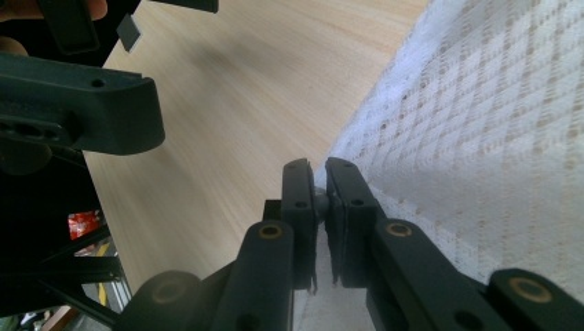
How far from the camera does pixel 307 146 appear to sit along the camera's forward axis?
132 millimetres

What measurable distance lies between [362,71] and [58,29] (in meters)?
0.149

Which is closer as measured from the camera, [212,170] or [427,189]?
[427,189]

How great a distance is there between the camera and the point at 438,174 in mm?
99

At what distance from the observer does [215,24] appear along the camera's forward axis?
200mm

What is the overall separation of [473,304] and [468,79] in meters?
0.077

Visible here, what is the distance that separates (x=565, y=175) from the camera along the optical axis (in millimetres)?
75

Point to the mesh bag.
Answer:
(482, 138)

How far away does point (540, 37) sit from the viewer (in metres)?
0.082

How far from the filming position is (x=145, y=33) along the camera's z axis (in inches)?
10.54

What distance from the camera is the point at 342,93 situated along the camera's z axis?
128 millimetres

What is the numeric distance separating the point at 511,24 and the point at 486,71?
14 millimetres

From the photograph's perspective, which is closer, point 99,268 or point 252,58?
point 252,58

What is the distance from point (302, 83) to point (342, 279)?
0.309 feet

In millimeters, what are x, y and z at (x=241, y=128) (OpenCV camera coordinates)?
(-26, -20, 159)

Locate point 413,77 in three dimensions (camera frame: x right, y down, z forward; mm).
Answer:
(46, -33, 111)

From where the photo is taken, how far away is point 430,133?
0.103 metres

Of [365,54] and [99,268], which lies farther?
[99,268]
